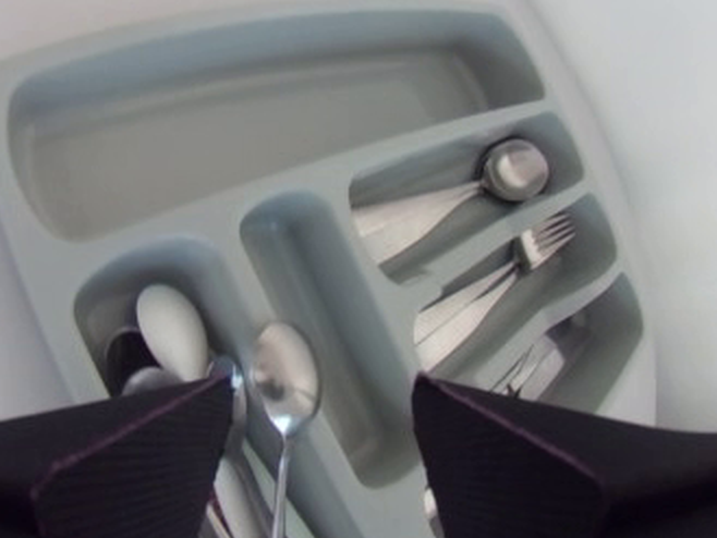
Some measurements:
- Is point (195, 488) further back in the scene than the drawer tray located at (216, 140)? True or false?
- false
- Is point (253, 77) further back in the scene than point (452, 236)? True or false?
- false
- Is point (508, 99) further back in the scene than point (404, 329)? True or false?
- true
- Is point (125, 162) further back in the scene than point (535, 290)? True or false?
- false
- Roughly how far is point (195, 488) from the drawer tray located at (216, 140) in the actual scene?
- ~0.170 metres
